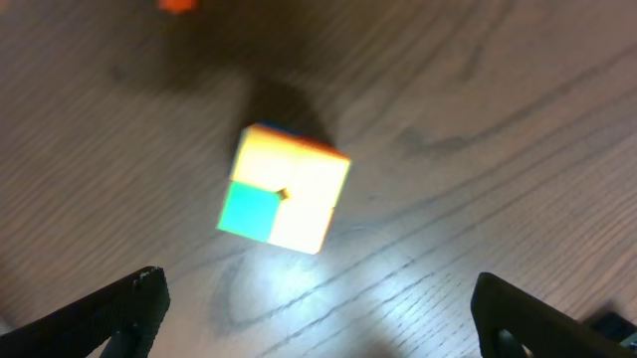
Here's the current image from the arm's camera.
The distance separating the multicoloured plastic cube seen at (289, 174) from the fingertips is 0.066 m.
